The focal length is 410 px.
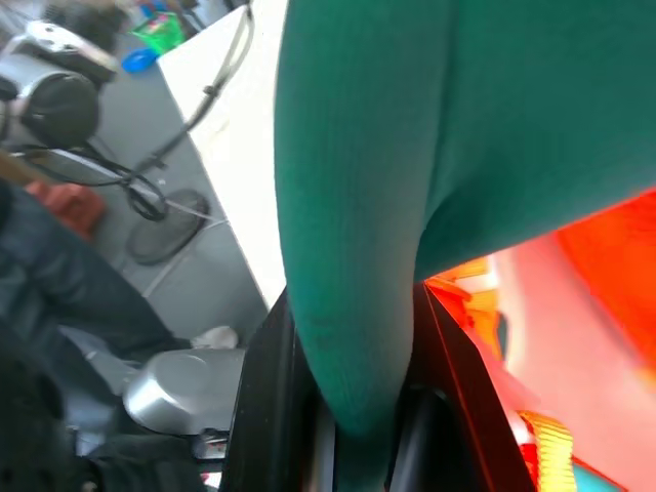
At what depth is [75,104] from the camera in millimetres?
314

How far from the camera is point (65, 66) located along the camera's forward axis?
314mm

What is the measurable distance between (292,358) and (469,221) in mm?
37

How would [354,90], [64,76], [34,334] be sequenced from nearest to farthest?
[354,90] → [64,76] → [34,334]

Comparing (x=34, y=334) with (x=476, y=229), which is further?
(x=34, y=334)

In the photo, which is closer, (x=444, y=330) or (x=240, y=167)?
(x=444, y=330)

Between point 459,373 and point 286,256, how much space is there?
0.031 m

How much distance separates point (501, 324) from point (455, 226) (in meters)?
0.174

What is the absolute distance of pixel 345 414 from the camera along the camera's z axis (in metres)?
0.060

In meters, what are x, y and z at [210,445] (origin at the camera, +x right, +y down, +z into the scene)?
(-0.105, 0.188, 0.378)

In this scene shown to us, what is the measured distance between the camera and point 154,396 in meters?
0.374

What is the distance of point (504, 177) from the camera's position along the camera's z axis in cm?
6.4

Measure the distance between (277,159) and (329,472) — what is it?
46 mm

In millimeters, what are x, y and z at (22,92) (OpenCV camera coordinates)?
(-218, -111, 290)

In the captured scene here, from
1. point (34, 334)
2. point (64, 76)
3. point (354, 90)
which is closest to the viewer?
point (354, 90)

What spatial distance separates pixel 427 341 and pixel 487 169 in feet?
0.095

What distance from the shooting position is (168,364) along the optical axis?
396 mm

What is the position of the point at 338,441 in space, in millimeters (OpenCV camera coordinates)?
(2, 30, 63)

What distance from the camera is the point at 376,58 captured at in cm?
4.9

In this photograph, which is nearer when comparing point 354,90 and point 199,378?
point 354,90

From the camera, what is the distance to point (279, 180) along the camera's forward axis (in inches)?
2.25

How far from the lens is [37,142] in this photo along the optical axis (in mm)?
306
